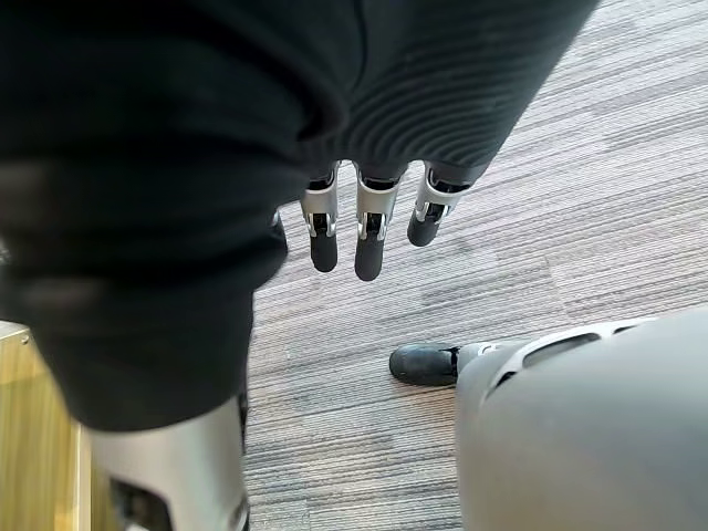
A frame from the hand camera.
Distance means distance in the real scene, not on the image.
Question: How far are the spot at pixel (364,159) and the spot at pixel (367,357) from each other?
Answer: 510mm

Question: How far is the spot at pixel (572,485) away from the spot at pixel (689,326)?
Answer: 72mm

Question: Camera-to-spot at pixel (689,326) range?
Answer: 117mm

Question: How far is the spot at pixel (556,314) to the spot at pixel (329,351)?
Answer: 362mm

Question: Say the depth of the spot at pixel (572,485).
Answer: 102mm

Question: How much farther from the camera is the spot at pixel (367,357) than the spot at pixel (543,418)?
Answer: 440mm

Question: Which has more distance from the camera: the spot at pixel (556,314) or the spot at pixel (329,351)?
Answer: the spot at pixel (329,351)

